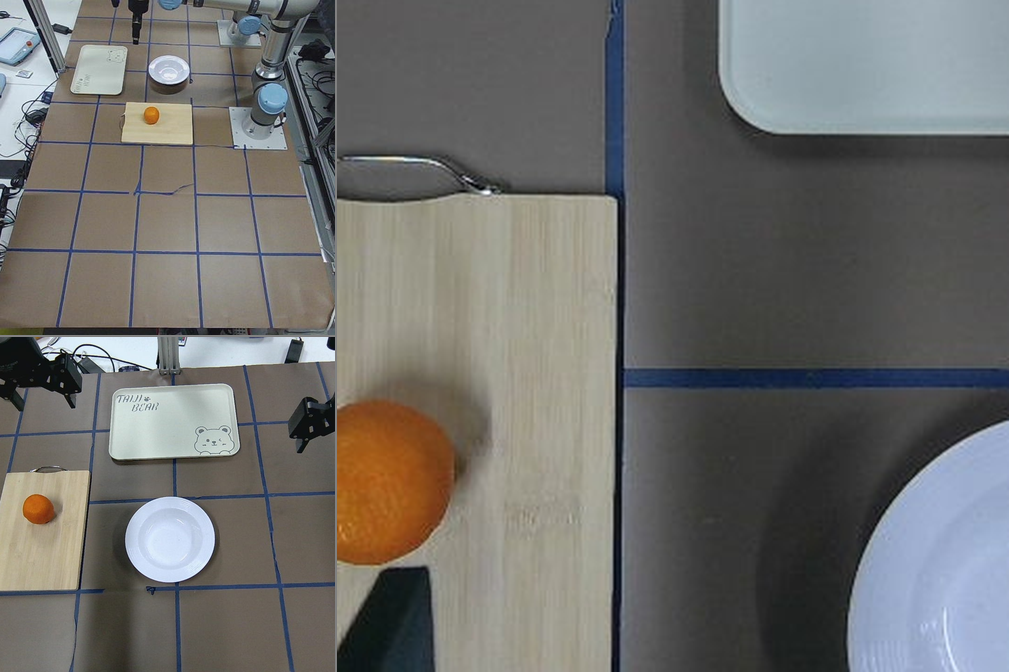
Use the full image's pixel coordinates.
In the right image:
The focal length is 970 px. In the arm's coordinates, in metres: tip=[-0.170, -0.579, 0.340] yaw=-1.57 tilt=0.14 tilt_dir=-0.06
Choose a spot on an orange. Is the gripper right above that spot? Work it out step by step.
Orange: pixel (373, 484)
Where the gripper would land: (669, 371)
Gap right in the image ≈ -0.132 m
Gap up in the image ≈ -0.038 m
Image right, in the arm's axes = (cos(yaw), sin(yaw)) = (cos(-1.57), sin(-1.57)) = (0.001, -1.000)
Image up, in the arm's axes = (-sin(yaw), cos(yaw)) = (1.000, 0.001)
Move = gap right * image right + gap up * image up = -0.132 * (0.001, -1.000) + (-0.038) * (1.000, 0.001) = (-0.038, 0.132) m
New position = tip + move = (-0.170, -0.579) + (-0.038, 0.132) = (-0.208, -0.447) m
Distance to move = sqrt((-0.038)^2 + 0.132^2) = 0.137 m
Lined up (within 0.02 m)? 0.137 >= 0.02, so no
